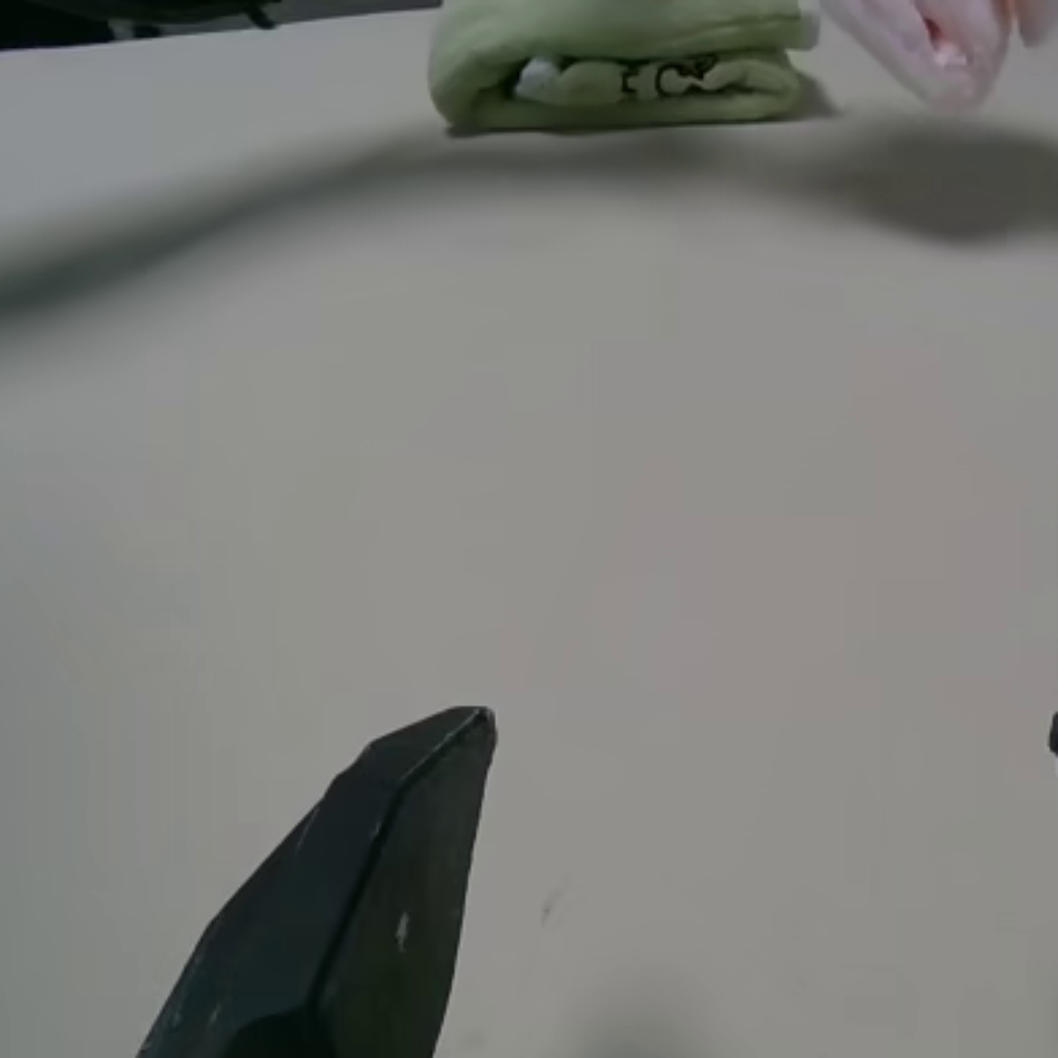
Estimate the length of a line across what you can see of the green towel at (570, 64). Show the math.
True size ≈ 16.2 cm
Edges: (431, 64), (791, 64)
Size in pixels = 791 - 431 = 360 px
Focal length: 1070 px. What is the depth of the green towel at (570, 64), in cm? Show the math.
Distance = focal length * true size / size in pixels = 1070 * 16.2 / 360 = 48.1 cm
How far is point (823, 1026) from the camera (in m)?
0.161
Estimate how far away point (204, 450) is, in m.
0.281
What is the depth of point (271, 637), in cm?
22.6
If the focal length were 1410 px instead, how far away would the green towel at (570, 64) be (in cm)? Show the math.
Distance = focal length * true size / size in pixels = 1410 * 16.2 / 360 = 63.5 cm
